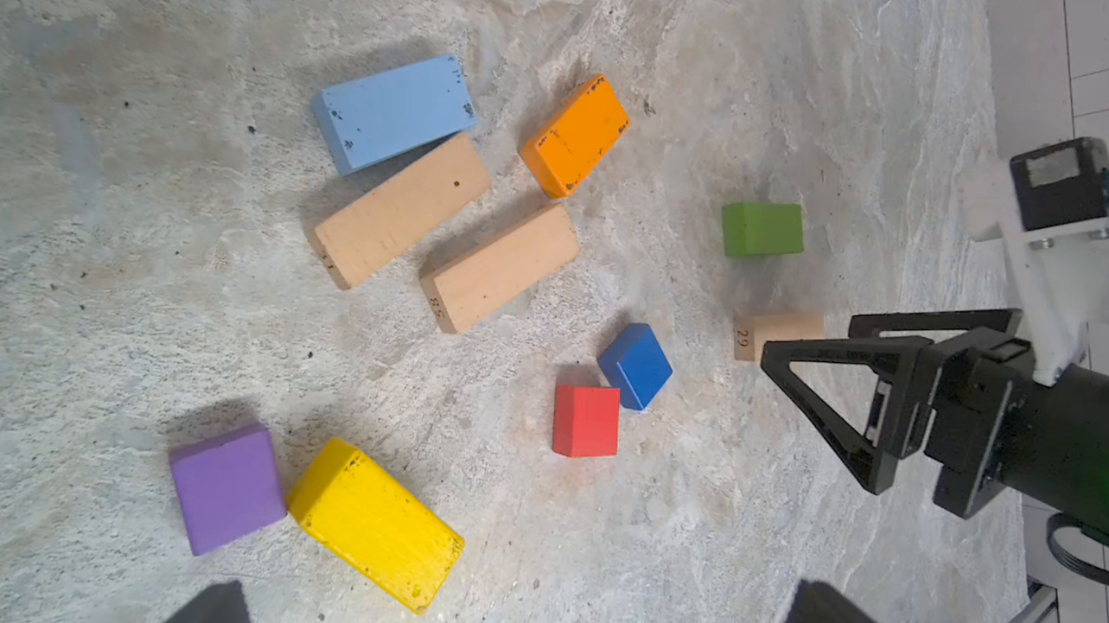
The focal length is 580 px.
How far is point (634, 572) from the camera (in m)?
0.303
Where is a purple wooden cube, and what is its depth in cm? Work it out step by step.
Position in the image: (227, 482)
Edge pixels: (215, 438), (242, 535)
Apparent span = √((242 - 215)² + (535 - 438)²) = 101 px
Physical span ≈ 3.1 cm
Depth = focal length × physical span / apparent span = 580 × 3.1 / 101 = 17.8 cm
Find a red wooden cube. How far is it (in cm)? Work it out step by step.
Position in the image: (584, 407)
Edge pixels: (555, 420), (618, 424)
Apparent span = √((618 - 555)² + (424 - 420)²) = 63 px
Physical span ≈ 3.1 cm
Depth = focal length × physical span / apparent span = 580 × 3.1 / 63 = 28.5 cm
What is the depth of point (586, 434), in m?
0.271
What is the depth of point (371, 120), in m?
0.221
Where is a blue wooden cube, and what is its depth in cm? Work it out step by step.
Position in the image: (636, 367)
Edge pixels: (618, 335), (654, 396)
Apparent span = √((654 - 618)² + (396 - 335)²) = 71 px
Physical span ≈ 3.5 cm
Depth = focal length × physical span / apparent span = 580 × 3.5 / 71 = 28.6 cm
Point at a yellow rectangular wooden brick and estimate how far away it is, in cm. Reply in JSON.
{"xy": [353, 508], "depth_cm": 19.6}
